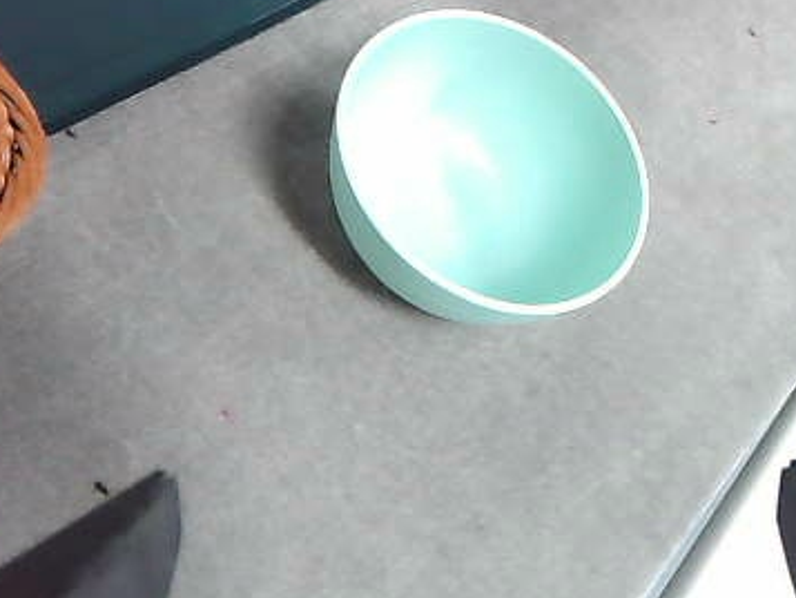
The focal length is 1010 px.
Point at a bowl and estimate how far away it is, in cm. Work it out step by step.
Position in the image: (491, 159)
Endpoints: (328, 166), (643, 166)
Apparent size = 643 - 328 = 315 px
Physical size ≈ 11.9 cm
Depth = focal length × physical size / apparent size = 1010 × 11.9 / 315 = 38.2 cm
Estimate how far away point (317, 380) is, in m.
0.348
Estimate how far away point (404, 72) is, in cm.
37.9
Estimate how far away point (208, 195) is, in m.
0.360
